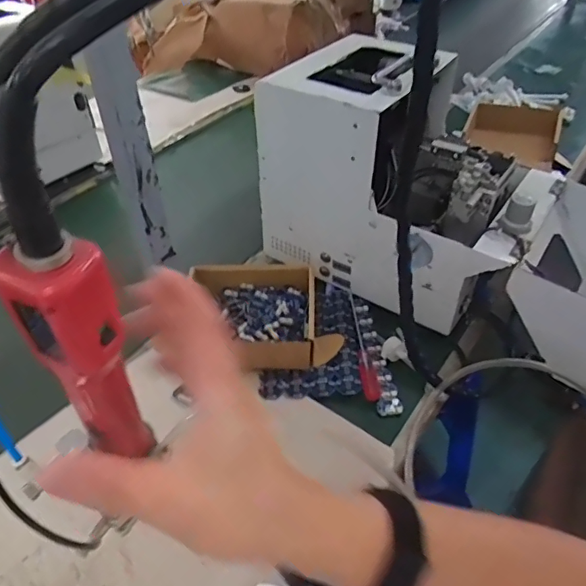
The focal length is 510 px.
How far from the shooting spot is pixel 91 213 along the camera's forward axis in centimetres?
99.2

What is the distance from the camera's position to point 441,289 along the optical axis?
620mm

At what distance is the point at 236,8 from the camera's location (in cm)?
119.4

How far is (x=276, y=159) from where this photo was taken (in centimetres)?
64.1

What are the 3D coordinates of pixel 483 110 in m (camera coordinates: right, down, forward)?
(0.423, -0.404, 1.133)

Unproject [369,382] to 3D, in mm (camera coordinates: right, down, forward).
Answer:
(88, 103, 594)

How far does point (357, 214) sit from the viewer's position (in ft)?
2.046

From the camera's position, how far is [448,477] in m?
1.246

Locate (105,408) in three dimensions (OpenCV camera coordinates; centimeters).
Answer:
(-9.7, 6.0, 26.5)

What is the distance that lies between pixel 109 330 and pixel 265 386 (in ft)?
1.278

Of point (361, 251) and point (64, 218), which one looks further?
point (64, 218)

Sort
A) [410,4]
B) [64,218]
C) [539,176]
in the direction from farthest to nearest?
[410,4] > [64,218] > [539,176]

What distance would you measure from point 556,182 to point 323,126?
32.5 cm

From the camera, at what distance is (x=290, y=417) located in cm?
57.4

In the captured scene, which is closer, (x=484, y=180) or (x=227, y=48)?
(x=484, y=180)

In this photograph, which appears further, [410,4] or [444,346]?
[410,4]

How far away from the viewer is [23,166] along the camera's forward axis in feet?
0.570

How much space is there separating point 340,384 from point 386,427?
0.072 metres

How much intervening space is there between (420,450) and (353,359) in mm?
765

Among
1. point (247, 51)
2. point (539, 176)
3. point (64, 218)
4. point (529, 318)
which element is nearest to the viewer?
point (529, 318)

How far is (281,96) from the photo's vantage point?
0.578m

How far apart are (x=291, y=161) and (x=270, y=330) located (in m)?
0.210

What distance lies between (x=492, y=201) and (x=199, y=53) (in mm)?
1063
